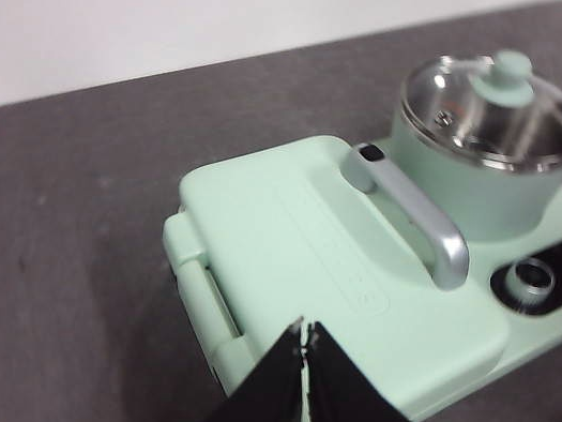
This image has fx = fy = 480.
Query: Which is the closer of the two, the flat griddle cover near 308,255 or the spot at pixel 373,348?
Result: spot at pixel 373,348
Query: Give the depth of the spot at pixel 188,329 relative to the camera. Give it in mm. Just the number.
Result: 414
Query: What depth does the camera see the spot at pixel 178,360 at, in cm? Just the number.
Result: 39
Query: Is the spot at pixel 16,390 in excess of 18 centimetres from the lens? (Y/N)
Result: Y
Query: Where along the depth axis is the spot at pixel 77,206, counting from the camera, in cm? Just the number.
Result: 51
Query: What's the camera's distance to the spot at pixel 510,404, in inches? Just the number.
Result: 15
